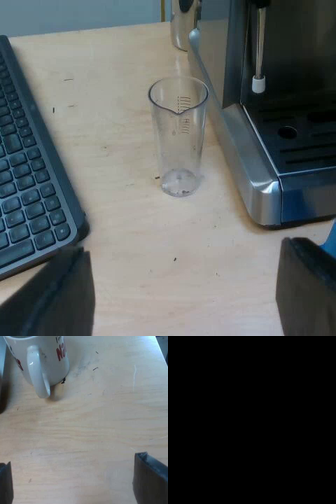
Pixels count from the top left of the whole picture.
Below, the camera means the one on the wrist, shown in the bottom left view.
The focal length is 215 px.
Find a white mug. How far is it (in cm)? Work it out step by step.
Position in the image: (41, 360)
Opposite edges: (20, 369), (65, 345)
Span in the image = sqrt((65 - 20)^2 + (369 - 345)^2) = 51 px
Physical span: about 7.7 cm
Distance from the camera = focal length * physical span / span in the image = 215 * 7.7 / 51 = 32.5 cm
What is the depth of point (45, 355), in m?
0.298
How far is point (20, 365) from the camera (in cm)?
32.6
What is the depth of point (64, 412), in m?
0.325
